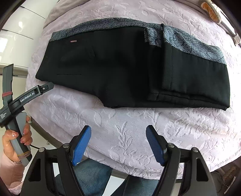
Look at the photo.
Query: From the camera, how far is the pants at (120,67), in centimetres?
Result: 15.3 centimetres
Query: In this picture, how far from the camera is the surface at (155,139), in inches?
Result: 3.3 inches
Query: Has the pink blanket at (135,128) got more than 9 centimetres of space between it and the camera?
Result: Yes
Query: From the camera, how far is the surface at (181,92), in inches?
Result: 5.2 inches
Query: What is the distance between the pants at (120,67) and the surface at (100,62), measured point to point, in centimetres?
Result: 4.4 centimetres
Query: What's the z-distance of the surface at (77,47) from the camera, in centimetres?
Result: 17.6 centimetres
